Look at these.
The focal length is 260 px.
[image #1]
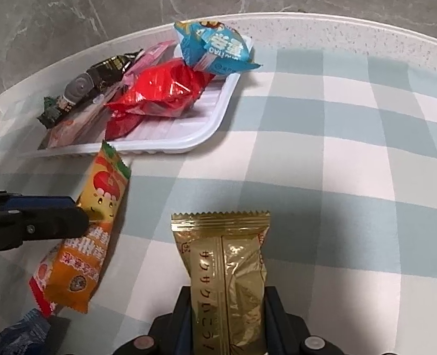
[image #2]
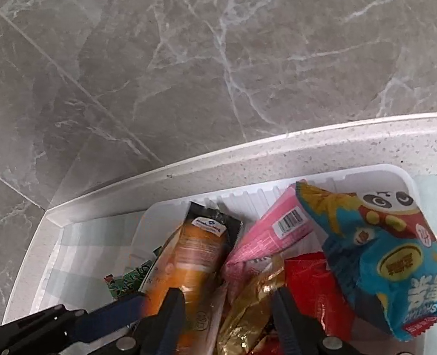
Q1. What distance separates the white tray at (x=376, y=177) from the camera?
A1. 6.3 in.

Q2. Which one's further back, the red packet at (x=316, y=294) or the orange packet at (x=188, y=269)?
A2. The orange packet.

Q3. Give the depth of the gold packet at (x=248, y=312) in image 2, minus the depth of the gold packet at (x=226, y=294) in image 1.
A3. 1.8 in.

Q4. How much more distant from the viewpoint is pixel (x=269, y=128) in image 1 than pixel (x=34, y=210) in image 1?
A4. 3.6 in.

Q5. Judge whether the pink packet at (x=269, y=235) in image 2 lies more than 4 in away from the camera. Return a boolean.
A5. True

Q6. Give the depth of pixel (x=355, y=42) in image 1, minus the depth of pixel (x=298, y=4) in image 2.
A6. 5.2 in.

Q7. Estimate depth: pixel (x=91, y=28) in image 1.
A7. 13.2 in.

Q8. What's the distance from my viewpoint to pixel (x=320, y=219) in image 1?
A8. 6.0 in.

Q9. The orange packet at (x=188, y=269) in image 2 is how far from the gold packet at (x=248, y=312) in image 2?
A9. 2.1 in.

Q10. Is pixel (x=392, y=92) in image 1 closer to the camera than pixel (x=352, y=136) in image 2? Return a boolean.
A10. False

